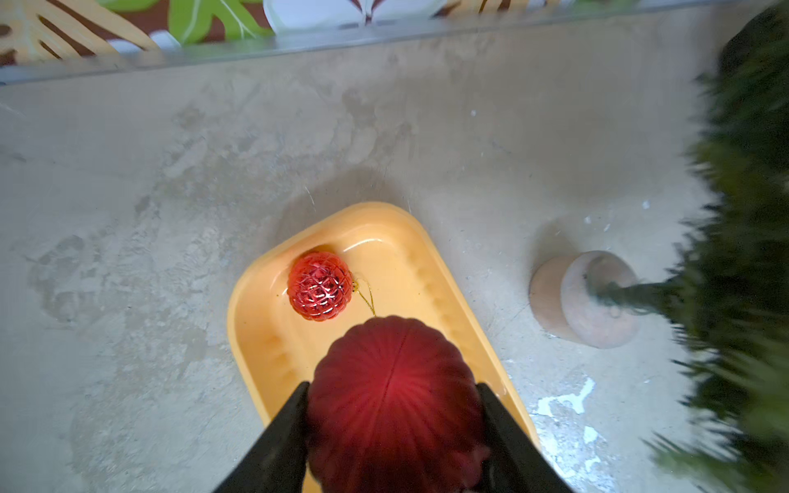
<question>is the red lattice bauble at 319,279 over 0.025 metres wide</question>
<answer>Yes</answer>
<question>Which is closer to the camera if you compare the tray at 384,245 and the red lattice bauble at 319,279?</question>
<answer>The red lattice bauble</answer>
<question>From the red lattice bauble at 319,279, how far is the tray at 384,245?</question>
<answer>0.08 metres</answer>
